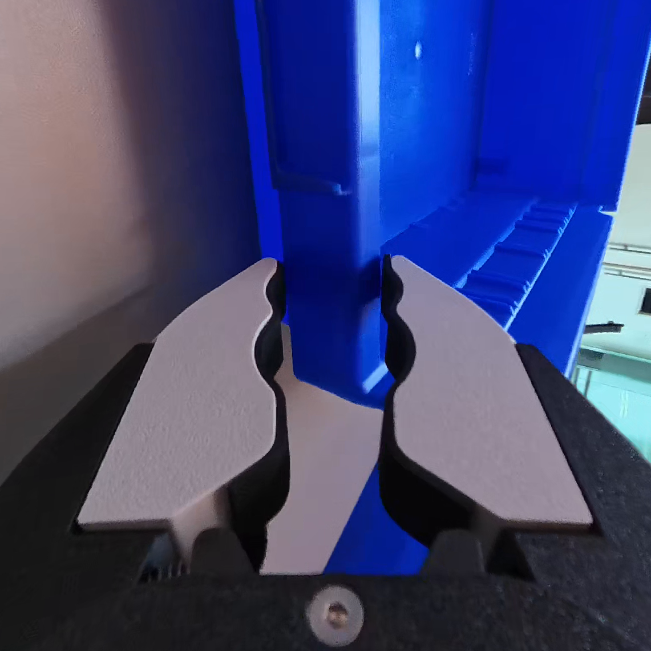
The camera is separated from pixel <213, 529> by 6.3 centimeters.
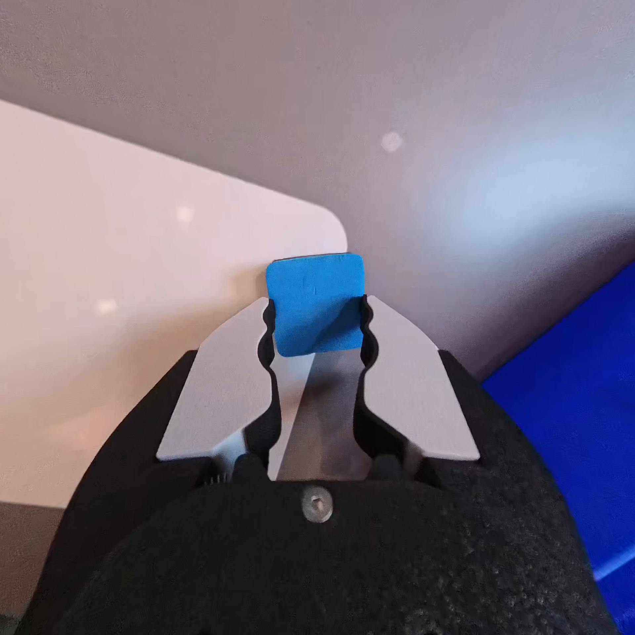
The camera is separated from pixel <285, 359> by 16.8 centimeters.
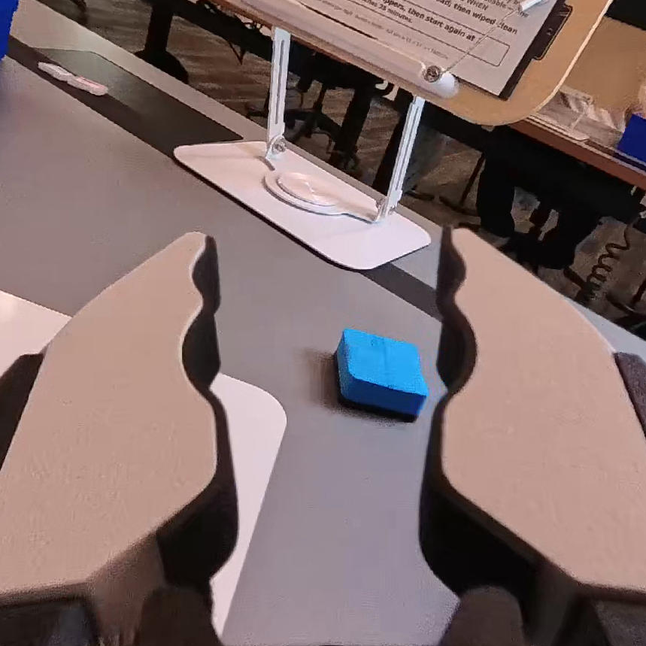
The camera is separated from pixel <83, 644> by 6.6 centimeters.
